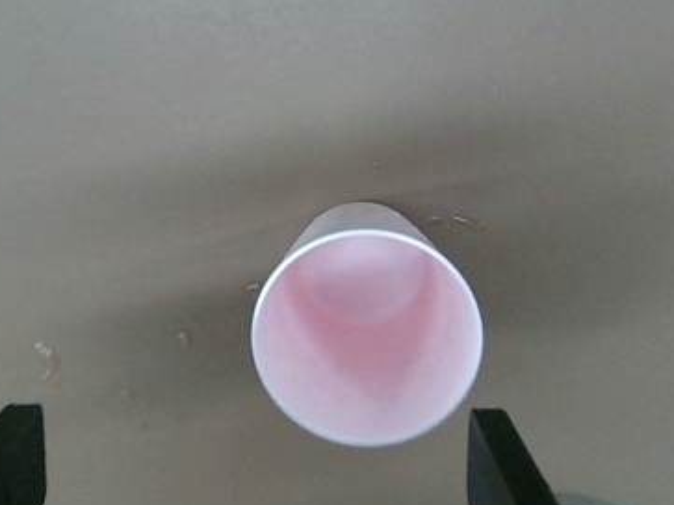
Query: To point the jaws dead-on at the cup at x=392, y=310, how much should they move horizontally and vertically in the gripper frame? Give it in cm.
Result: You'd move 4.9 cm to the right and 2.2 cm down.
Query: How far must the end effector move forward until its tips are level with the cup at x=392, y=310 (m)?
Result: 0.155 m along the approach axis.
